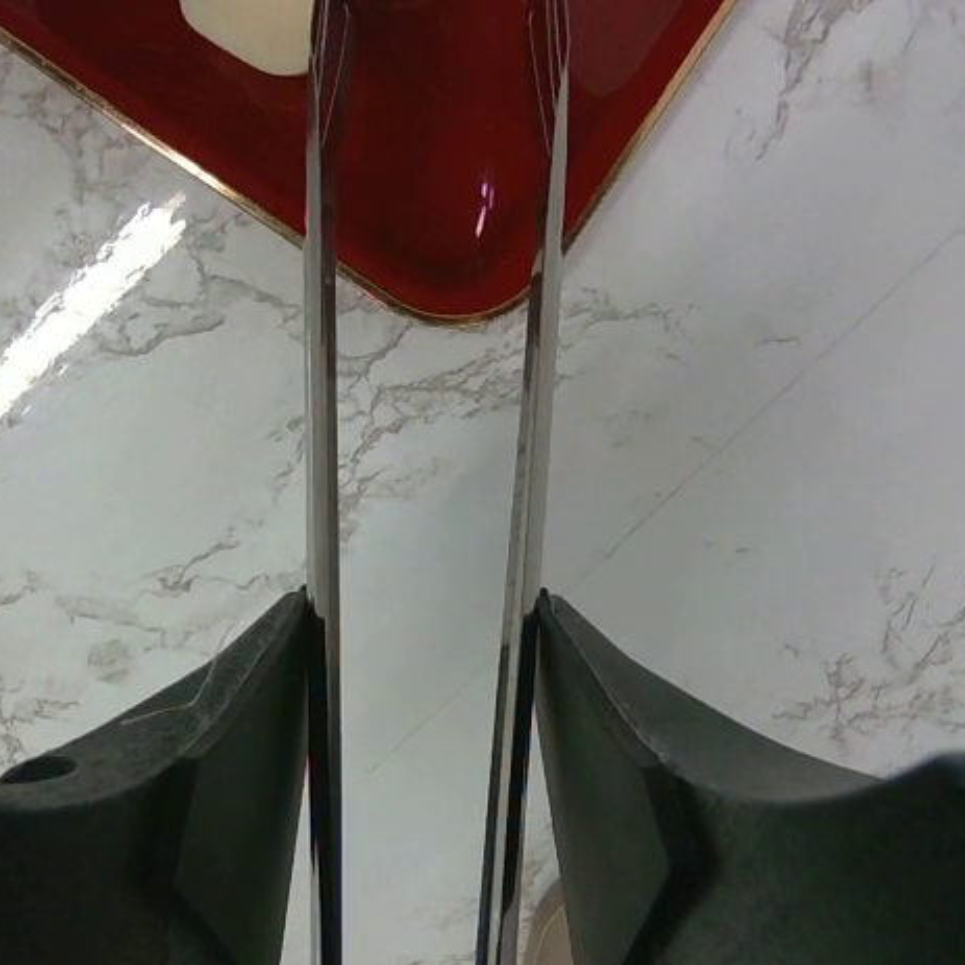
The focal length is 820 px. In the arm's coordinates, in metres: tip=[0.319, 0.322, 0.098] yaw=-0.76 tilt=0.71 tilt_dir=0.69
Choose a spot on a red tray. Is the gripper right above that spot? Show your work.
Red tray: at (442, 140)
Spot straight below the gripper: (392, 526)
Error right in the image ≈ 0.014 m
Error up in the image ≈ 0.103 m
Image right, in the arm's axes = (cos(yaw), sin(yaw)) = (cos(-0.76), sin(-0.76)) = (0.725, -0.689)
Image up, in the arm's axes = (-sin(yaw), cos(yaw)) = (0.689, 0.725)
Move = error right × image right + error up × image up = 0.014 × (0.725, -0.689) + 0.103 × (0.689, 0.725) = (0.081, 0.065) m
Goal = tip + move = (0.319, 0.322) + (0.081, 0.065) = (0.400, 0.387) m
Length of the move = √(0.081² + 0.065²) = 0.104 m
Lined up (within 0.02 m)? 0.104 ≥ 0.02, so no
